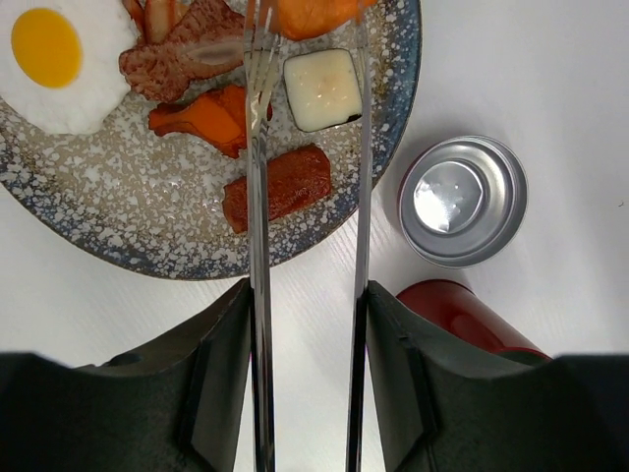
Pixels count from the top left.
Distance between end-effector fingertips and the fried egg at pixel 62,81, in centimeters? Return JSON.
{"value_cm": 18.7}

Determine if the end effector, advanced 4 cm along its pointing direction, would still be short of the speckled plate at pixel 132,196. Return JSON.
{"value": true}

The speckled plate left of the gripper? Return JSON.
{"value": true}

